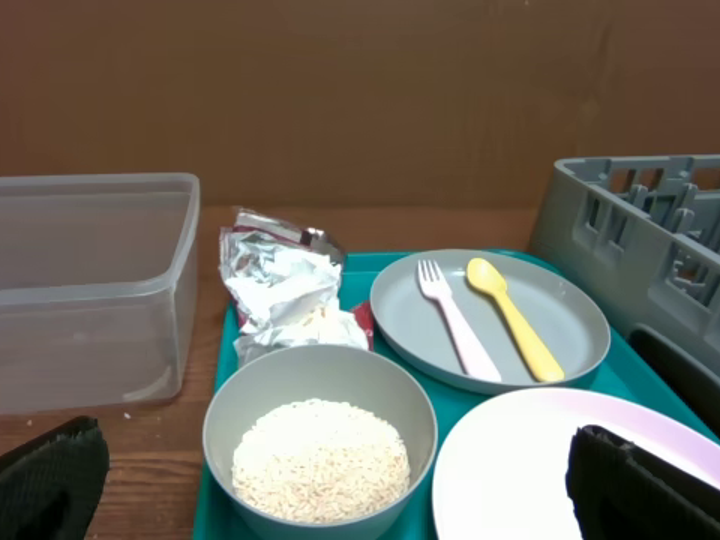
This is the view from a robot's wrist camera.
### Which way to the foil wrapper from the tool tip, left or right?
Left.

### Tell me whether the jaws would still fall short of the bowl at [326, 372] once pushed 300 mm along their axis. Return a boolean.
False

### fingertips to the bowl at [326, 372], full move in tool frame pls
8 mm to the left, 117 mm down, 174 mm forward.

